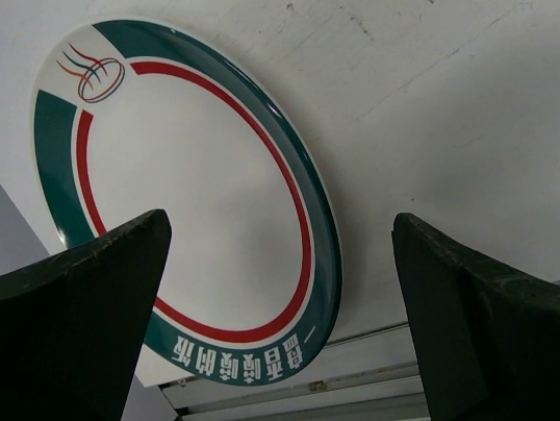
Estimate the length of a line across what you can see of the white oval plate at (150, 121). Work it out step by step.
Physical size ≈ 18.7 cm
Edges: (61, 40), (316, 354)
Apparent size = √((316 - 61)² + (354 - 40)²) = 405 px
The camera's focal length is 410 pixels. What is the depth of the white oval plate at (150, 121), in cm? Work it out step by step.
Depth = focal length × physical size / apparent size = 410 × 18.7 / 405 = 18.9 cm
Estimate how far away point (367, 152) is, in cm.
16.2
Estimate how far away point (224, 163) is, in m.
0.20
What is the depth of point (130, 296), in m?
0.12
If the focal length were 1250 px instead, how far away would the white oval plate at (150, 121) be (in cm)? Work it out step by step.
Depth = focal length × physical size / apparent size = 1250 × 18.7 / 405 = 57.7 cm
